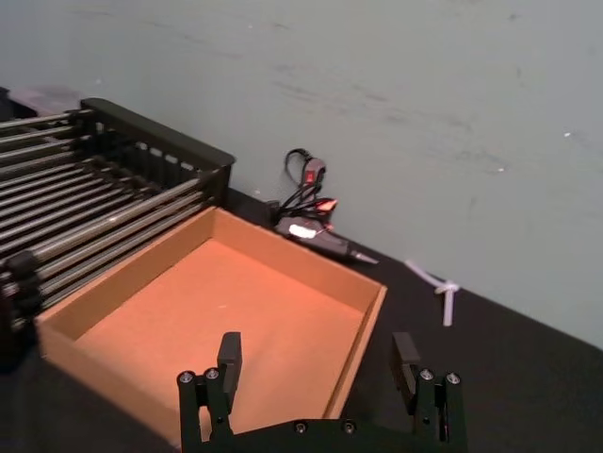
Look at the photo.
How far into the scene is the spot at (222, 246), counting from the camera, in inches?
~16.1 in
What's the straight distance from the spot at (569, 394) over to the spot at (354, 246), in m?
~0.264 m
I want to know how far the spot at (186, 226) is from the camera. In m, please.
~0.359 m
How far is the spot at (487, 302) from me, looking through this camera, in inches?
~17.3 in
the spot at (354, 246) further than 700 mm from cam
no
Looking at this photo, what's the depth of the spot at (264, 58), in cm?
~43.2 cm
